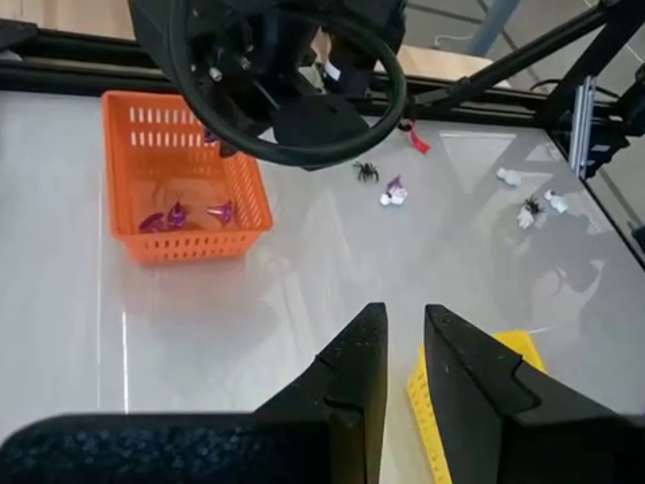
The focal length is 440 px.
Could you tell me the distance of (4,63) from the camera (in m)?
0.417

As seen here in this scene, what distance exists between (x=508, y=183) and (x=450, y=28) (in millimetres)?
2486

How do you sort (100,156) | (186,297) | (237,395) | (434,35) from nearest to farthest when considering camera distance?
1. (237,395)
2. (186,297)
3. (100,156)
4. (434,35)

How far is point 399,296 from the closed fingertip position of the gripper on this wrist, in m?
0.310

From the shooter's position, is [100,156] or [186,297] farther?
[100,156]

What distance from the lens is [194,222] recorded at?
39.4 centimetres

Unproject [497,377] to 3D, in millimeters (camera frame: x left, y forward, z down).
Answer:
(-27, 65, 21)

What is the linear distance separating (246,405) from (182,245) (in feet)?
0.419

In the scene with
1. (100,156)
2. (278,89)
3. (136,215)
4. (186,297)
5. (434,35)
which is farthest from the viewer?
(434,35)

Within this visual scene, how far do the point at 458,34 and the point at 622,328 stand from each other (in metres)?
2.630

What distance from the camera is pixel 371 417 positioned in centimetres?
6.3

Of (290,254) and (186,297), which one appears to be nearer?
(186,297)

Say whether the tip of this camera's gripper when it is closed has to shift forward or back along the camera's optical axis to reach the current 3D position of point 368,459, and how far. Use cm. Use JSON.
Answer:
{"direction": "back", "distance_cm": 4.7}

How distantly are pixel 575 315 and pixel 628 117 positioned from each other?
20.32 inches

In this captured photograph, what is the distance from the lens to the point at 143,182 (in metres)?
0.404

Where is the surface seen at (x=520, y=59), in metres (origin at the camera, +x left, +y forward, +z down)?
(-0.262, 0.551, -0.241)

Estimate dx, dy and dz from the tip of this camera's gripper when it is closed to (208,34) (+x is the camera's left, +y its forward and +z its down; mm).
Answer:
(79, 122, -126)

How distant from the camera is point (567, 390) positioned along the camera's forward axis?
6.1 cm

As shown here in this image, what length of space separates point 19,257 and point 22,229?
0.082ft

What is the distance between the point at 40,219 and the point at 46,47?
7.94 inches

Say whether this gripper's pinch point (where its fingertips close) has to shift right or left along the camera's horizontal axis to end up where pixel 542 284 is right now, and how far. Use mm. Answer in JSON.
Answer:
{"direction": "right", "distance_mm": 231}

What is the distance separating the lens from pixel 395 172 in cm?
51.1

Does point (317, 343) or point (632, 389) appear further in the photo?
point (632, 389)

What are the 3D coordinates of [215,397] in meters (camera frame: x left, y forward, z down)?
(0.075, 0.317, 0.111)

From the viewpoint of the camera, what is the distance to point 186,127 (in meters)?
0.421

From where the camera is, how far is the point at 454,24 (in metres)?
2.695

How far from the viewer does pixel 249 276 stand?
1.249ft
